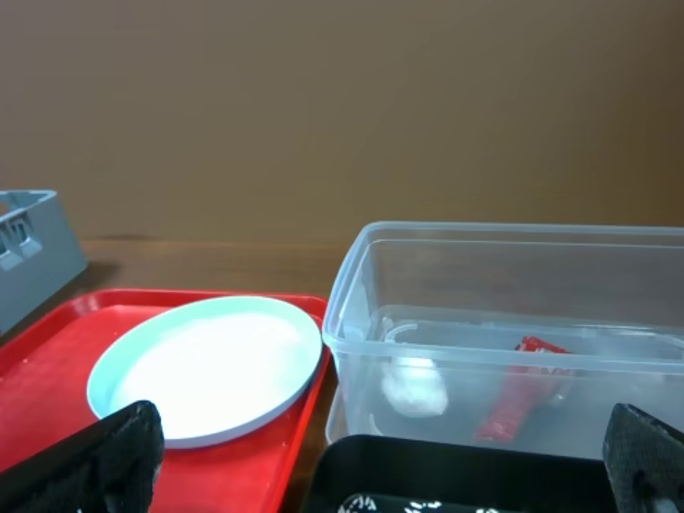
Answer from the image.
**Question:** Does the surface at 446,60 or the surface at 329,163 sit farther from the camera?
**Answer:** surface at 329,163

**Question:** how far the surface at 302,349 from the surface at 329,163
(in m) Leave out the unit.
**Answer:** 0.268

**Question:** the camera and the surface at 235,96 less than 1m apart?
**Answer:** Yes.

